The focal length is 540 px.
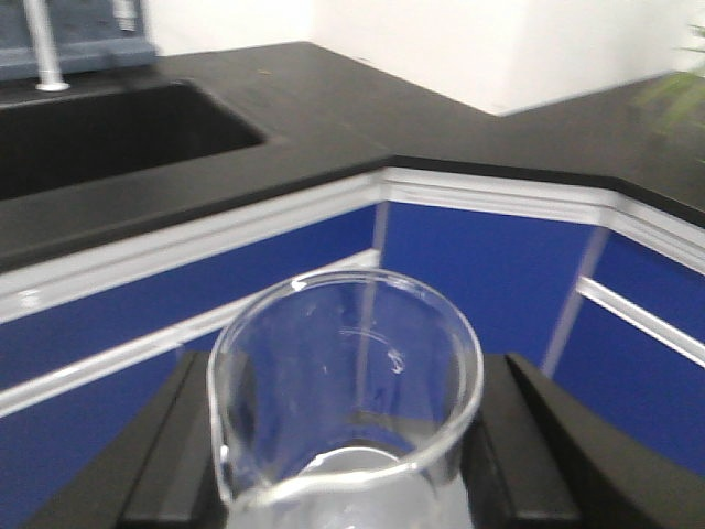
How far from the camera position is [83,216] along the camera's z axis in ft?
2.21

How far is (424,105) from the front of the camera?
1.05 metres

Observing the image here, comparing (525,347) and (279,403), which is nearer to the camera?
(279,403)

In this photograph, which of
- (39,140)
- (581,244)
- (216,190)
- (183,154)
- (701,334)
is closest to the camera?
(216,190)

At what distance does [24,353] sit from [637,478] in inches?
30.17

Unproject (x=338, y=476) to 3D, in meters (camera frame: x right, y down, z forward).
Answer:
(-0.002, 0.036, 0.085)

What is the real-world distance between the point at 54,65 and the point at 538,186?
2.978 feet

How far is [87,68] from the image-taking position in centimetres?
112.2

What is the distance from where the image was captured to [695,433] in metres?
0.87

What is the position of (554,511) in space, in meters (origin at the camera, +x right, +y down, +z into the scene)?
(0.029, 0.038, 0.078)

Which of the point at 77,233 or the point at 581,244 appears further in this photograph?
the point at 581,244

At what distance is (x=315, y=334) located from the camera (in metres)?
0.13

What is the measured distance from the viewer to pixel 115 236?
664 millimetres

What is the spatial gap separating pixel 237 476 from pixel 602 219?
89.3 cm

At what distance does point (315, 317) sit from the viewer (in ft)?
0.42

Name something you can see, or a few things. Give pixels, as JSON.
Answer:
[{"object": "clear glass beaker", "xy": [346, 386]}]

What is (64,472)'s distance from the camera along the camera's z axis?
2.646 ft

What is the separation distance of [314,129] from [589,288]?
0.55 meters
